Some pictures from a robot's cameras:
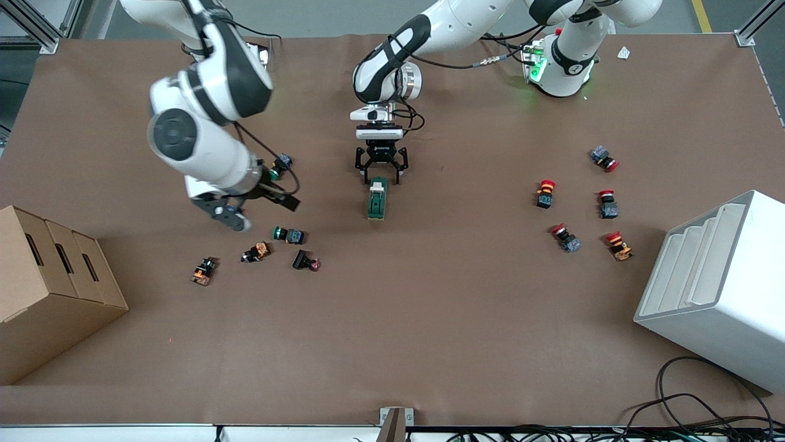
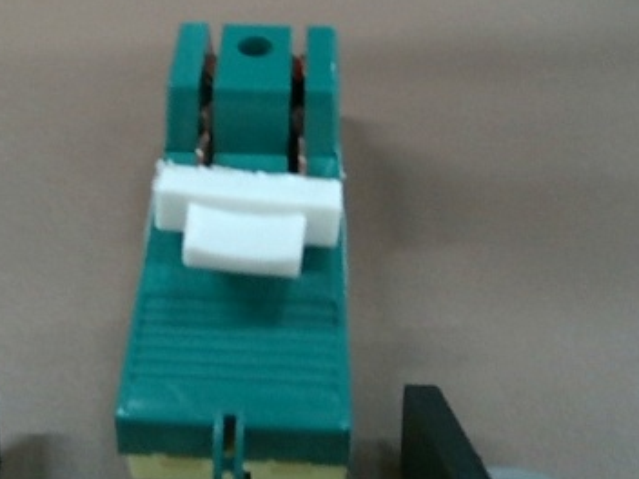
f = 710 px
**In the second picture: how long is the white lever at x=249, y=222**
2.3 cm

